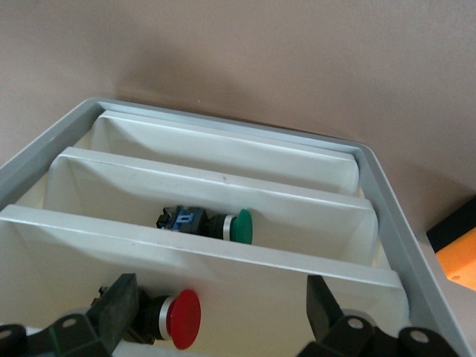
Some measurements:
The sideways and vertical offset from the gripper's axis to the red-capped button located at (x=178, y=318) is 31 millimetres left and 33 millimetres down.
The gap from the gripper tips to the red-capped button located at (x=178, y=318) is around 53 millimetres.
